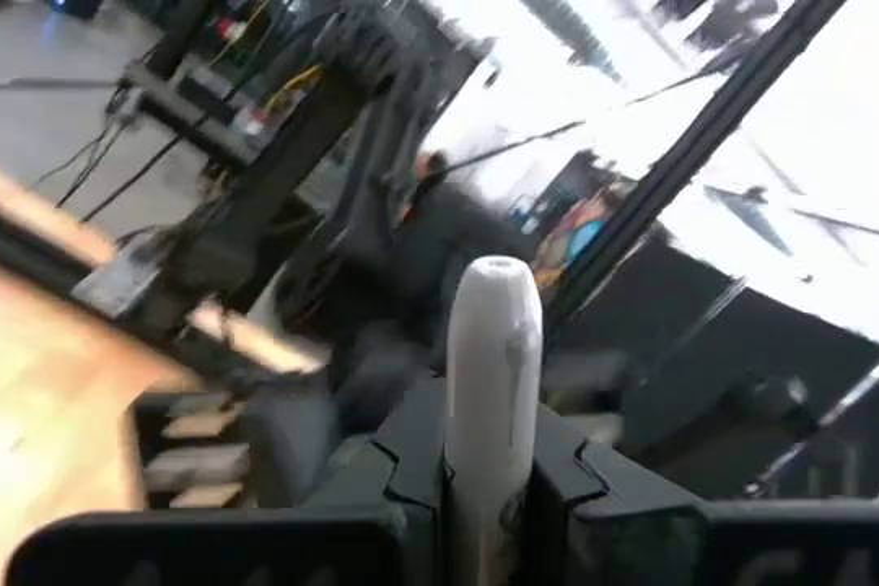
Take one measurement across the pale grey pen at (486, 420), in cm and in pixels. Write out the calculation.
Real size ≈ 1.2 cm
Opposite edges: (443, 419), (534, 423)
Size in pixels = sqrt((534 - 443)^2 + (423 - 419)^2) = 91 px
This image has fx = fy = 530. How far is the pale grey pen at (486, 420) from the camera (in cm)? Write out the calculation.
Depth = focal length * real size / size in pixels = 530 * 1.2 / 91 = 7.0 cm
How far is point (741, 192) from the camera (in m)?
3.515
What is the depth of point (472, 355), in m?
0.066
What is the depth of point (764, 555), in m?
0.035
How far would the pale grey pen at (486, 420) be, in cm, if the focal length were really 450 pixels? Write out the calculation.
Depth = focal length * real size / size in pixels = 450 * 1.2 / 91 = 5.9 cm
